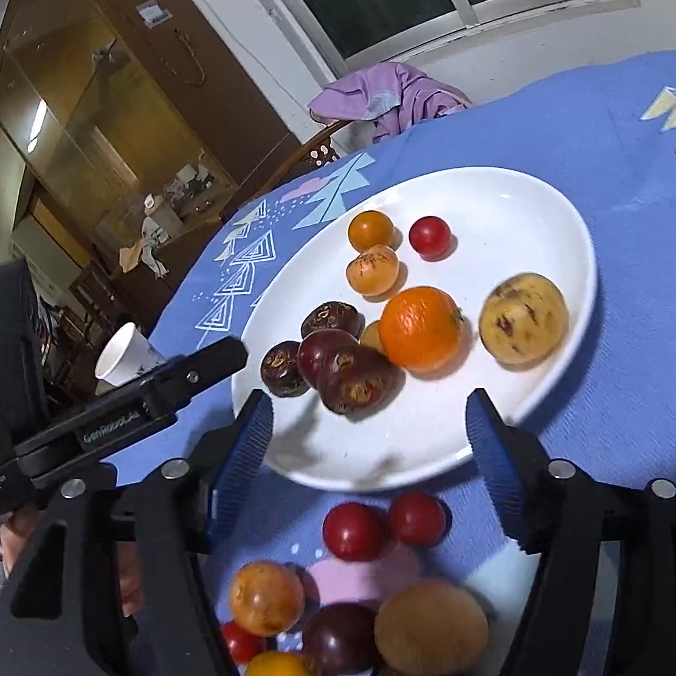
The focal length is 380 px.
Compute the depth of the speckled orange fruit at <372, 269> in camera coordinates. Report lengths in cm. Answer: 25.8
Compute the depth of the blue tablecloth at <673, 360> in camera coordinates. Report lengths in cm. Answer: 14.0
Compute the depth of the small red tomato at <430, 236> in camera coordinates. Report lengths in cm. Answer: 26.1
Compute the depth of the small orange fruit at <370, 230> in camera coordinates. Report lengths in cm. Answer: 29.5
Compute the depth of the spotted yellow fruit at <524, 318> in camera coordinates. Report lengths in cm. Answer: 15.2
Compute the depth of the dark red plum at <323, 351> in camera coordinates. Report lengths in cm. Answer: 21.0
